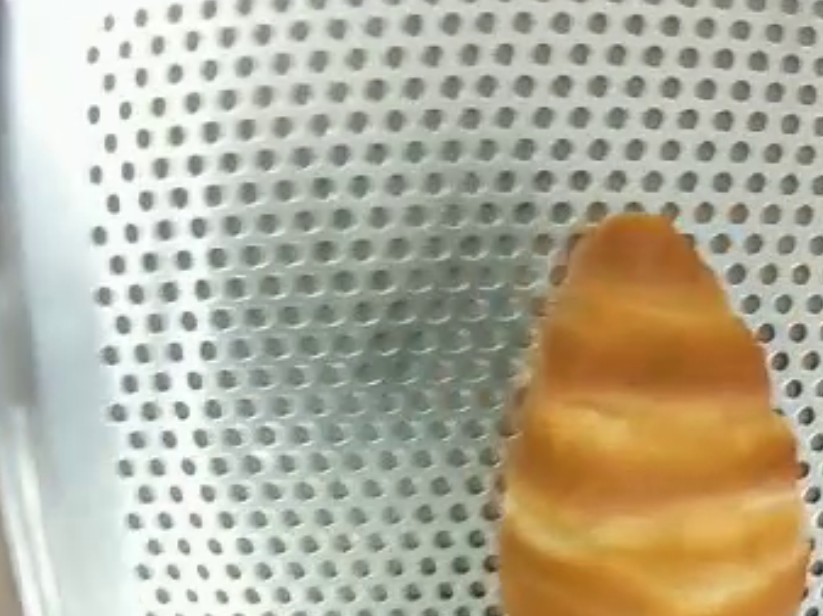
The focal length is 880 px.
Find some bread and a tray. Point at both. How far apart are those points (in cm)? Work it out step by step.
Bread: at (653, 541), depth: about 16.4 cm
Tray: at (298, 125), depth: about 17.9 cm
Gap across the image: about 11.3 cm
Depth gap = 17.9 - 16.4 = 1.5 cm
Distance = sqrt(gap across the image^2 + depth gap^2) = sqrt(11.3^2 + 1.5^2) = 11.4 cm
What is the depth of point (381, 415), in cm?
20.0
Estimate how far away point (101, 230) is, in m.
0.19
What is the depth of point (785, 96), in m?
0.18
